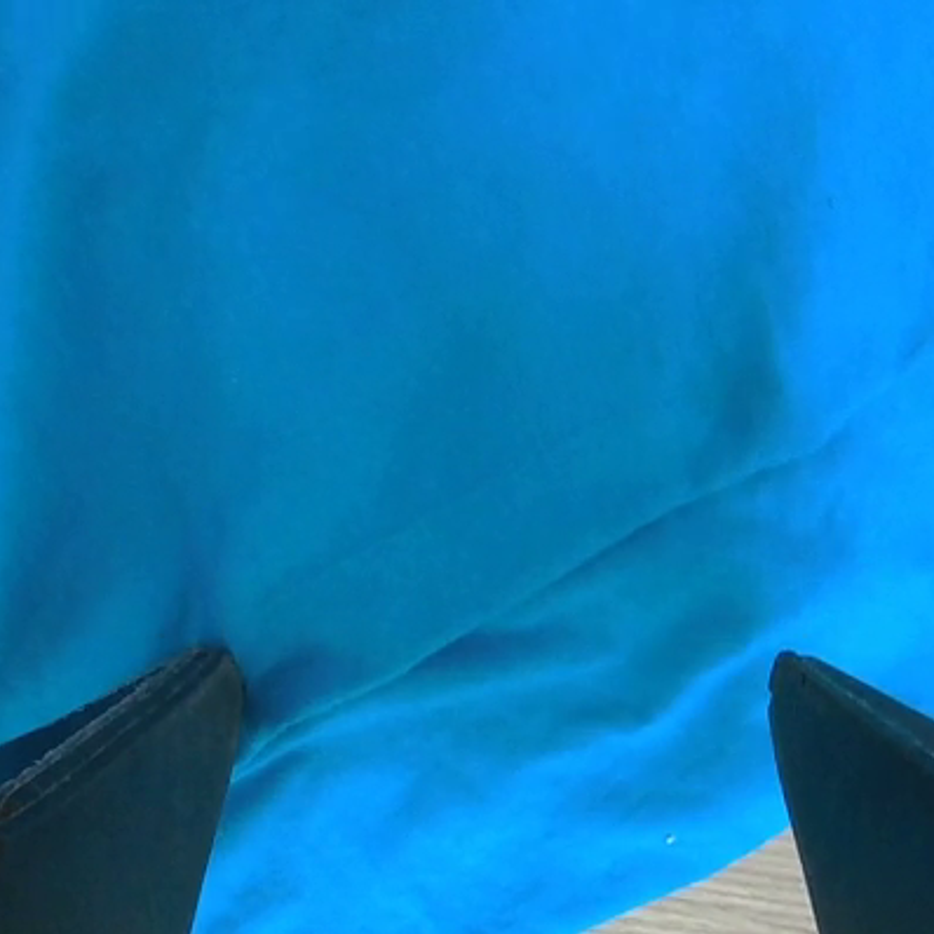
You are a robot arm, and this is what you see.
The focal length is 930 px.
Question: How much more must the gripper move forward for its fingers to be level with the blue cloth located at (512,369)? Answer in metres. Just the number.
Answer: 0.035

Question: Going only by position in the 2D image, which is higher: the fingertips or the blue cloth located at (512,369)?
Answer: The blue cloth located at (512,369)

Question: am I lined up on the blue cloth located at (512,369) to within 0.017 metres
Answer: No

